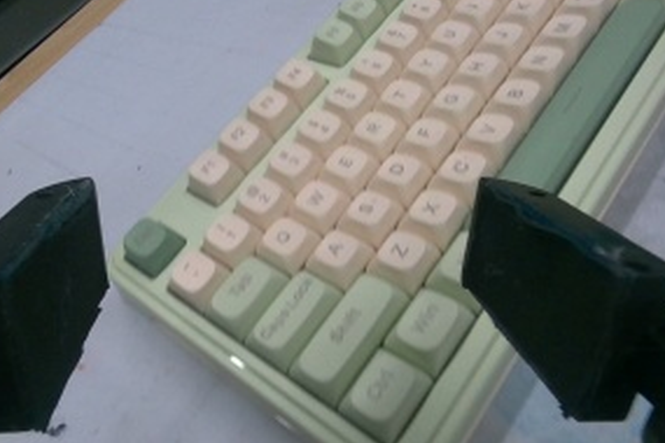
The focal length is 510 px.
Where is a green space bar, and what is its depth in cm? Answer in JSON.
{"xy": [549, 152], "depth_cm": 16.3}
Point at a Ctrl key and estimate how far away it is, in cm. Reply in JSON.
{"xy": [390, 388], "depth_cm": 13.9}
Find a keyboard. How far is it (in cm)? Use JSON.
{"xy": [479, 71], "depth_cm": 19.1}
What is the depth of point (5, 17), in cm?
150.4
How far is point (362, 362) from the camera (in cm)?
14.8
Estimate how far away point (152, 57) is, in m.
0.348
